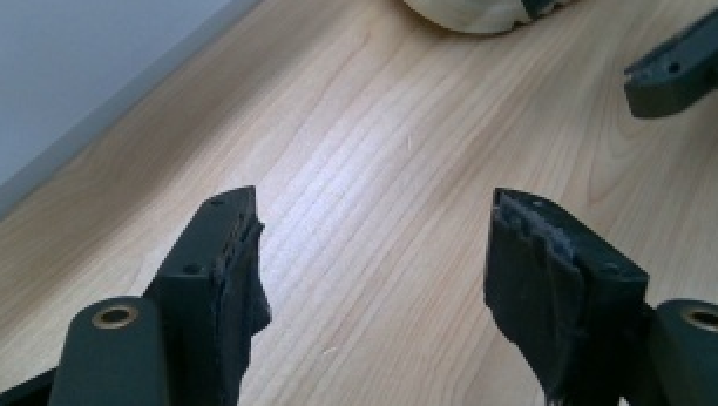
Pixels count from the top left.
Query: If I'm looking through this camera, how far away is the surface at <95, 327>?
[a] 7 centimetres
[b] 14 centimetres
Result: a
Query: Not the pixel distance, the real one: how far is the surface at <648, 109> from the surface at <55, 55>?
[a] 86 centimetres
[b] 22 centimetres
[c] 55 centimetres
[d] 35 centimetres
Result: b
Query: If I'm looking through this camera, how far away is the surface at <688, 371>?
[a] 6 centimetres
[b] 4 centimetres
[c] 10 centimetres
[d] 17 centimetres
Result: a
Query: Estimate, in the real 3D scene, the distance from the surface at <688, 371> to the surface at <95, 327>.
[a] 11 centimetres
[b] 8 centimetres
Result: b
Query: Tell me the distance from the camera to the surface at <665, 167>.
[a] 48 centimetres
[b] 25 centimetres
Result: b
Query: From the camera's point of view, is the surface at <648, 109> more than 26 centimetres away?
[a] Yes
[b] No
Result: b
